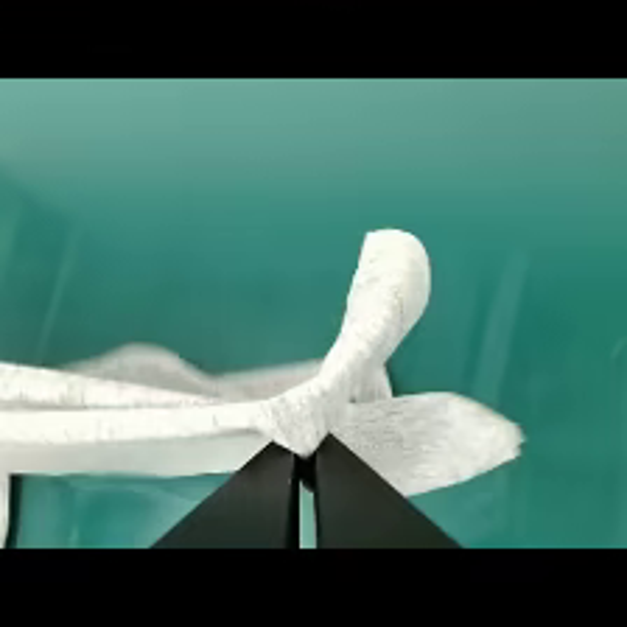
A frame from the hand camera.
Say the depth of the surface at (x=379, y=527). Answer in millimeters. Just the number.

109

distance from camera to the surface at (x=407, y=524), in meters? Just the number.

0.110

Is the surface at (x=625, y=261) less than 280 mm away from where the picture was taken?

No.

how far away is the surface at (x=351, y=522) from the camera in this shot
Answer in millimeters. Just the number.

112

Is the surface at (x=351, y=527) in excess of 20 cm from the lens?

No.

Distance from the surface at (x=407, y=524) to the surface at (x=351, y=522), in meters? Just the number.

0.010

